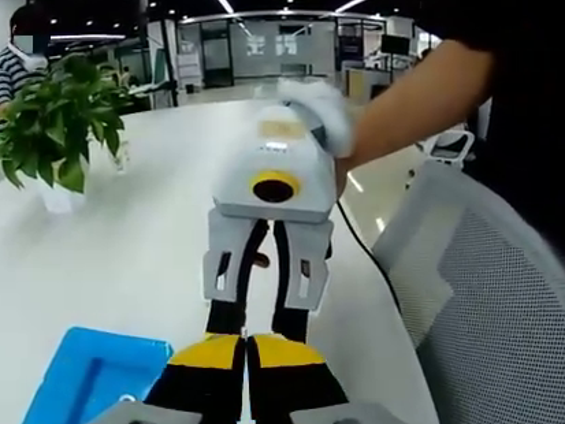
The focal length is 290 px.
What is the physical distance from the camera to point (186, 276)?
0.38 metres

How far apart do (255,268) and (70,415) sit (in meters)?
0.30

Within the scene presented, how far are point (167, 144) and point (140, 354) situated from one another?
82.5 cm

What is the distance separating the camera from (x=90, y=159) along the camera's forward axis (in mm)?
830

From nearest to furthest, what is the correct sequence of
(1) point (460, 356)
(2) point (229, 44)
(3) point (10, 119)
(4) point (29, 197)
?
1. (1) point (460, 356)
2. (3) point (10, 119)
3. (4) point (29, 197)
4. (2) point (229, 44)

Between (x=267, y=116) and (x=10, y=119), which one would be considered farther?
(x=10, y=119)

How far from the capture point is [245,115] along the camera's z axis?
49.32 inches

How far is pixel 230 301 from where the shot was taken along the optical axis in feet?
0.58

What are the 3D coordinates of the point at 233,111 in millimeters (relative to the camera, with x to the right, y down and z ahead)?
(-232, -492, 1338)

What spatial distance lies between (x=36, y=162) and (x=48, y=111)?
97mm

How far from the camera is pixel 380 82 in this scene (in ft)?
15.70

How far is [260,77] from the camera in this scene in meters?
5.59

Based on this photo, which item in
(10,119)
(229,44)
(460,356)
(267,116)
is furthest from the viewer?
(229,44)

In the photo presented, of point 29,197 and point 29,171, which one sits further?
point 29,197

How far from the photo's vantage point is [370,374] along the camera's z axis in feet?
0.83

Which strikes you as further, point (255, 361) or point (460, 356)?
point (460, 356)

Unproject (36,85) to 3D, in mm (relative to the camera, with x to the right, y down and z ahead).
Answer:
(-520, -276, 407)

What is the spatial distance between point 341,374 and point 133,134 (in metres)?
1.18

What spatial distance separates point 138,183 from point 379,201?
1917mm

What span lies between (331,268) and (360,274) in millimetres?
41

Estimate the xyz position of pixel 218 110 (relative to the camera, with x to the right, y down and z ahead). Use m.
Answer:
(-0.324, -0.529, 1.406)

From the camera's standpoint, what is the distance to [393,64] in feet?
15.02

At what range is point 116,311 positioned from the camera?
0.31 m
